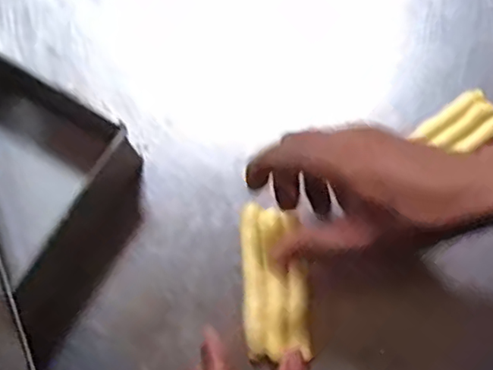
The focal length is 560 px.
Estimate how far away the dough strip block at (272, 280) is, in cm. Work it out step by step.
Edge pixels: (269, 207), (278, 364)
True span ≈ 11.4 cm
Span in the image = √((278 - 269)² + (364 - 207)²) = 157 px
Depth = focal length × true span / span in the image = 560 × 11.4 / 157 = 40.7 cm
